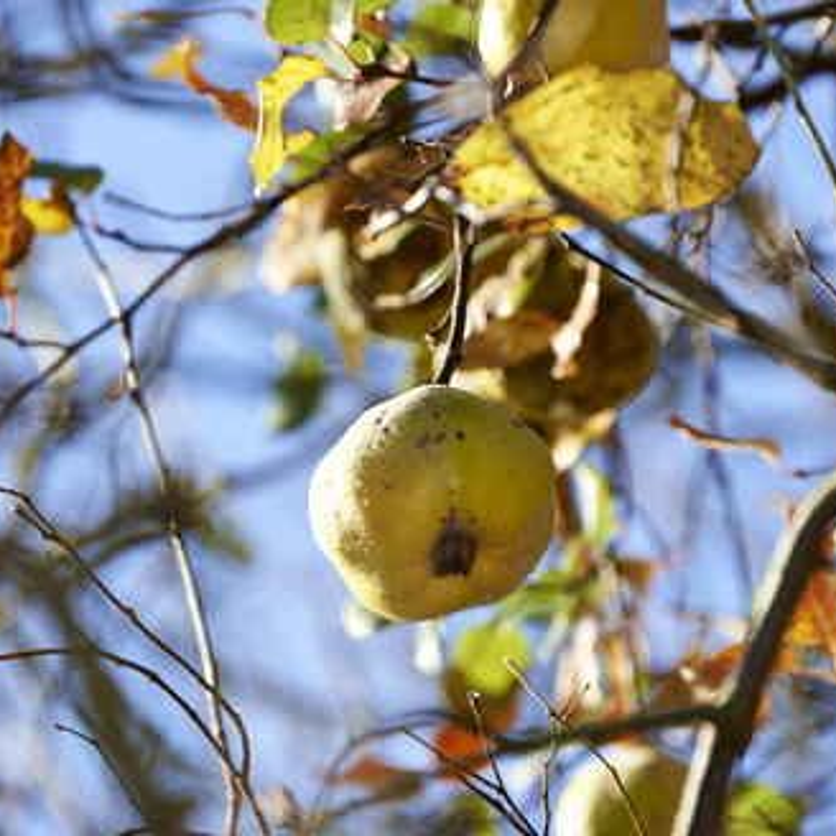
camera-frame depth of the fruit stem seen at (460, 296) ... 62.4 cm
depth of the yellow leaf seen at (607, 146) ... 55.2 cm
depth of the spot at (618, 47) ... 64.1 cm
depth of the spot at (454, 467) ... 58.1 cm
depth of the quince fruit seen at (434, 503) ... 58.0 cm
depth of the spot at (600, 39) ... 63.9 cm
